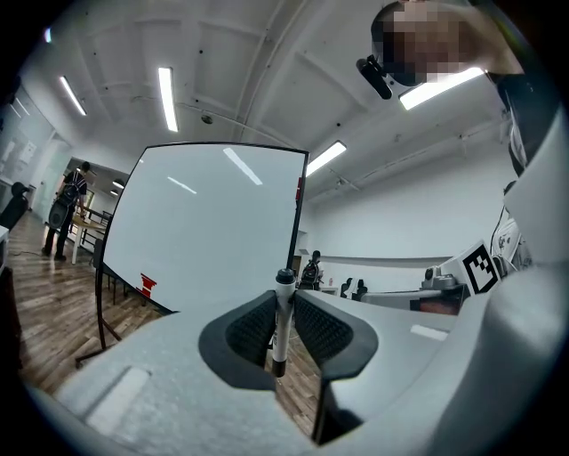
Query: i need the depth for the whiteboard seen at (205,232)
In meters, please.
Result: Approximately 0.53 meters
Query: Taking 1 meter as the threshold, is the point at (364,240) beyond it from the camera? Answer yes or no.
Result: Yes
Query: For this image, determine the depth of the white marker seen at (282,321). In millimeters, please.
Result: Approximately 103 millimeters
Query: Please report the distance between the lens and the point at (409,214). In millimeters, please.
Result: Approximately 2002 millimeters
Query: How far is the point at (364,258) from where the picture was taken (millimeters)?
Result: Approximately 2627 millimeters
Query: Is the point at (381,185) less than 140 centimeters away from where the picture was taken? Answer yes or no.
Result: No
